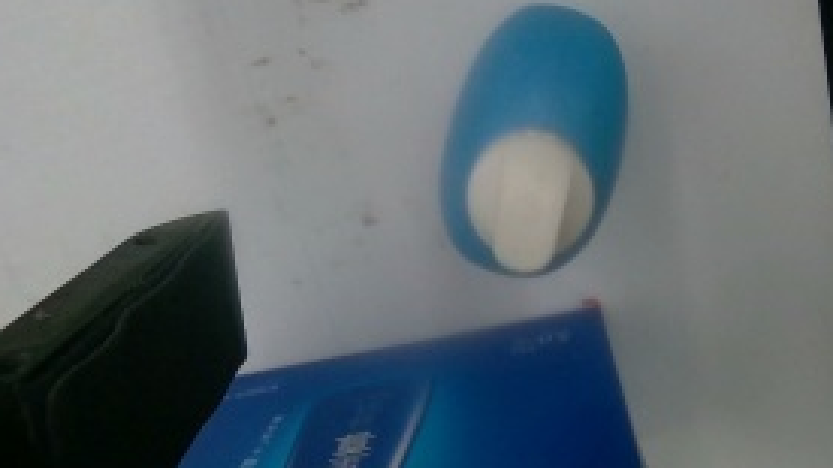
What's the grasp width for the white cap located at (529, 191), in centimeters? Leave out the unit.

3

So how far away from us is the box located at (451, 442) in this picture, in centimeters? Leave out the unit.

28

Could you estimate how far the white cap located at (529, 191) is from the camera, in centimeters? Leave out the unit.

16

